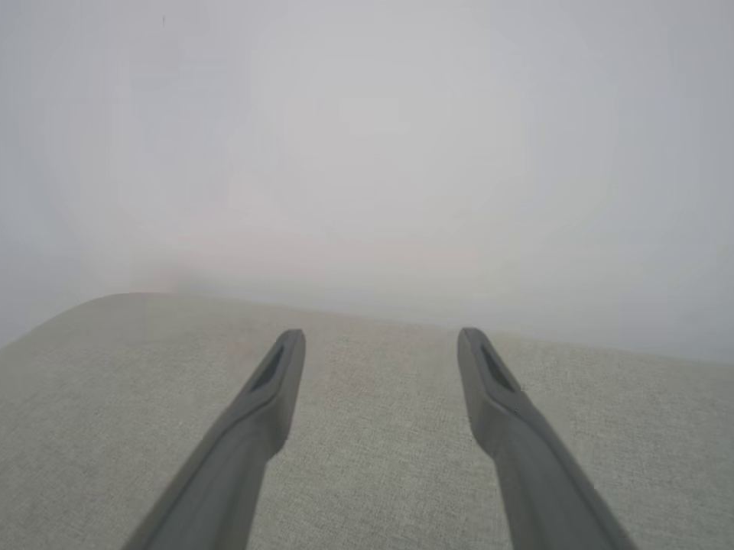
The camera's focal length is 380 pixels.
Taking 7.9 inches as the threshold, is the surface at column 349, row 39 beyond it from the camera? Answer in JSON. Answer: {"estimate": true}
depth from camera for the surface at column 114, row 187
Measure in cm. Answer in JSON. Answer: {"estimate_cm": 69}
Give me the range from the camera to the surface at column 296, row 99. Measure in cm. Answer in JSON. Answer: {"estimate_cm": 48}
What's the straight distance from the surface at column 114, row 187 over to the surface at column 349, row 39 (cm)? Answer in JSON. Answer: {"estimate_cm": 52}
